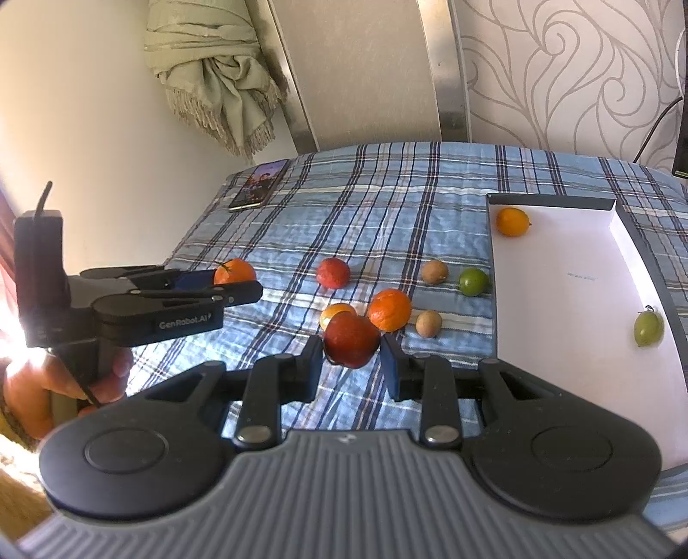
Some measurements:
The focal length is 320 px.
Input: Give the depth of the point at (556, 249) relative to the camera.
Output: 11.5in
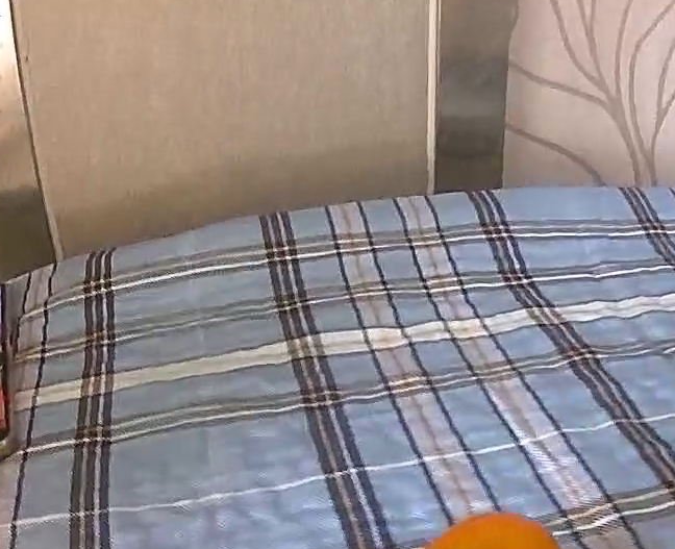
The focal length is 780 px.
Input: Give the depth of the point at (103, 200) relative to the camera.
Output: 21.7in
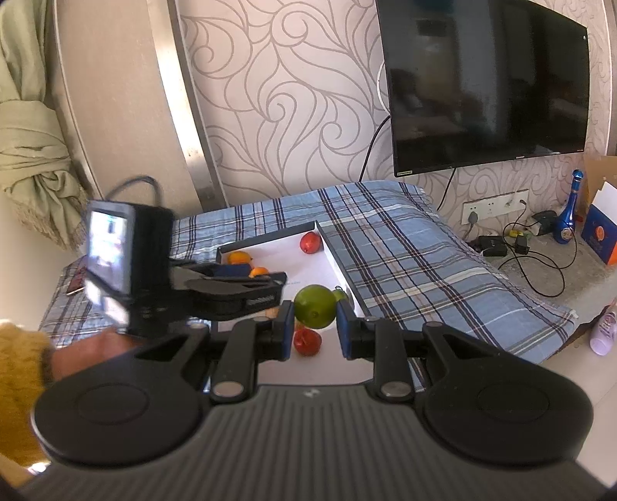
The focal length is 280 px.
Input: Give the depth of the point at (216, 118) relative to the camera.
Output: 25.2in
